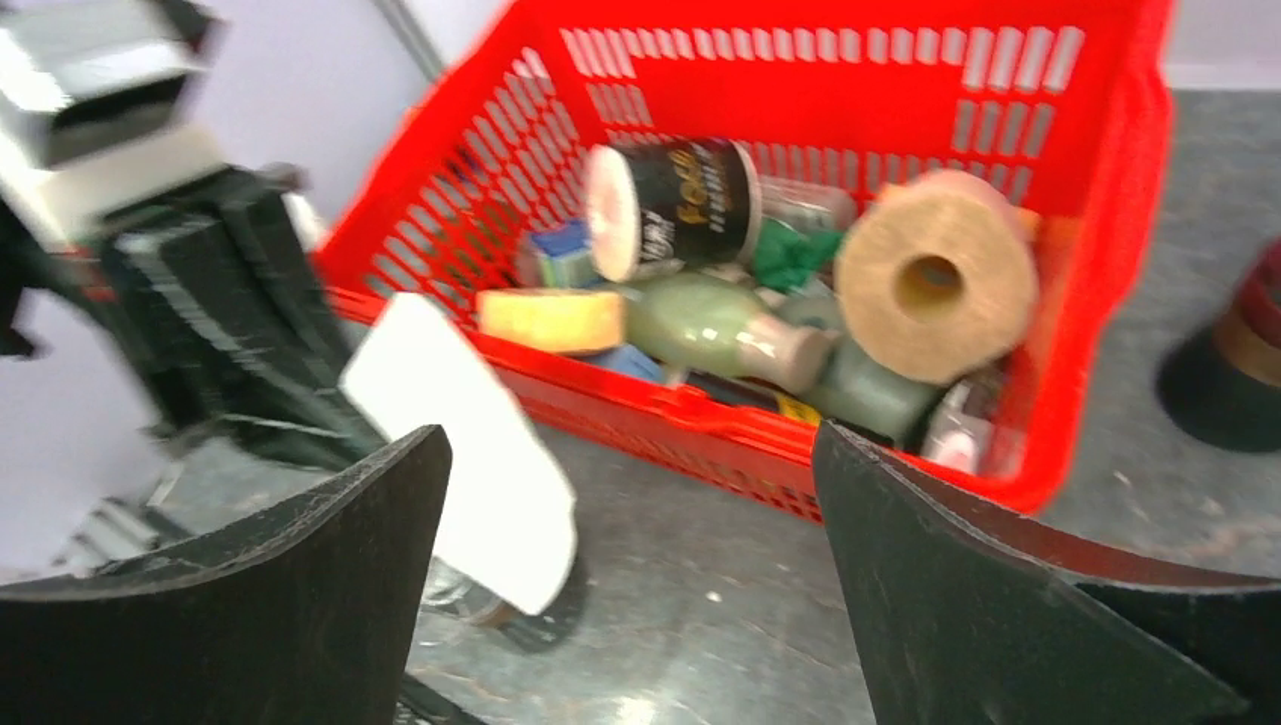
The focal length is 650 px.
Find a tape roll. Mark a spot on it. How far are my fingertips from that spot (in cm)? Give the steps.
Where the fingertips would meet: at (629, 441), depth ≈ 14.9 cm
Tape roll: at (562, 320), depth ≈ 44.6 cm
Ahead = object depth - fingertip depth = 44.6 - 14.9 = 29.7 cm
Right of the fingertips ≈ -4.9 cm
Down from the fingertips ≈ -4.7 cm
Straight-line distance = √(ahead² + right² + down²) = √(29.7² + (-4.9)² + (-4.7)²) = 30.5 cm
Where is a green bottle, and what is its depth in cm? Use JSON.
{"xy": [704, 325], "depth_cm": 48.2}
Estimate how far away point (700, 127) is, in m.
0.556
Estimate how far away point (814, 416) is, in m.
0.403
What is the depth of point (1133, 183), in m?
0.272
